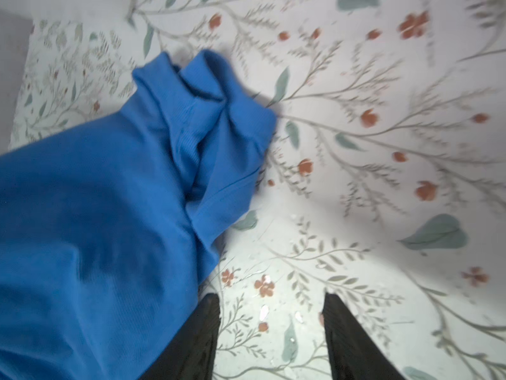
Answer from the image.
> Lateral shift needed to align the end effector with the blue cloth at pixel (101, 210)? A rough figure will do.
left: 0.15 m
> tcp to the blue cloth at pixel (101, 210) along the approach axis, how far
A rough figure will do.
0.10 m
